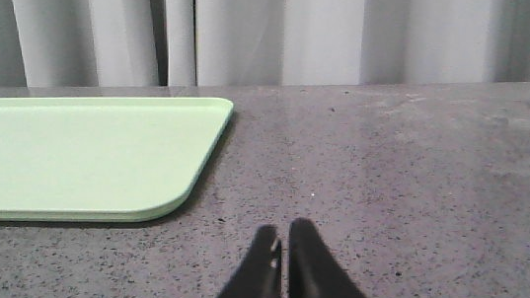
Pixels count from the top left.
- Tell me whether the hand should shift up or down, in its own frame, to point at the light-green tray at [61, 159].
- down
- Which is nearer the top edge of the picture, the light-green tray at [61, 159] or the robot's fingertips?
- the light-green tray at [61, 159]
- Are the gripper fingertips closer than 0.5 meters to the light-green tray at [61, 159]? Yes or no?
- yes
